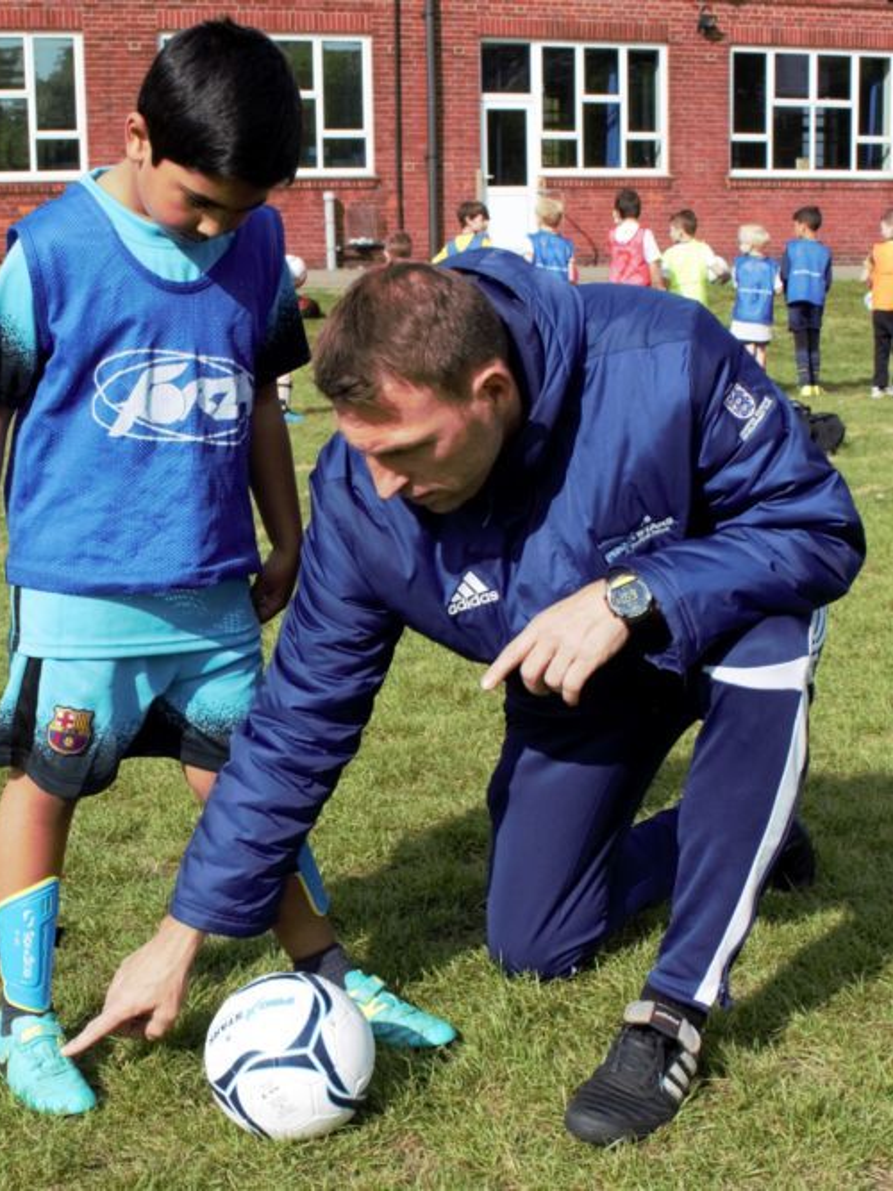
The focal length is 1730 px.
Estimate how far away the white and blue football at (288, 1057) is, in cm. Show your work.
Edge pixels: (202, 1057), (375, 1057)
Actual span ~ 30.2 cm
Span in the image = 375 - 202 = 173 px
Depth = focal length * actual span / span in the image = 1730 * 30.2 / 173 = 302.0 cm
